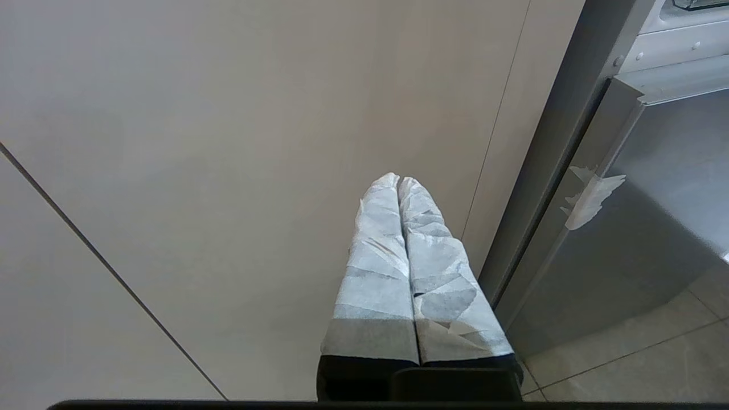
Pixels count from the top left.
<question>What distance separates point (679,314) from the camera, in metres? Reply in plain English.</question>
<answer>The camera sees point (679,314) at a depth of 1.073 m.</answer>
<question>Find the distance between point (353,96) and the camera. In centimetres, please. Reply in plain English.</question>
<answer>The estimated depth of point (353,96) from the camera is 33.3 cm.</answer>
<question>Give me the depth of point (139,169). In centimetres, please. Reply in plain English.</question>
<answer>The distance between the lens and point (139,169) is 31.4 cm.</answer>
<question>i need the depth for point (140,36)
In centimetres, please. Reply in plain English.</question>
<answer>Point (140,36) appears at a camera distance of 24.5 cm.</answer>
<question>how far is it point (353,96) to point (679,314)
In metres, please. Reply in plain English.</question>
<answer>The Euclidean distance from point (353,96) to point (679,314) measures 1.256 m.</answer>
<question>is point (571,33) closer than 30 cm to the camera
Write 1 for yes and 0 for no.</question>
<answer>0</answer>
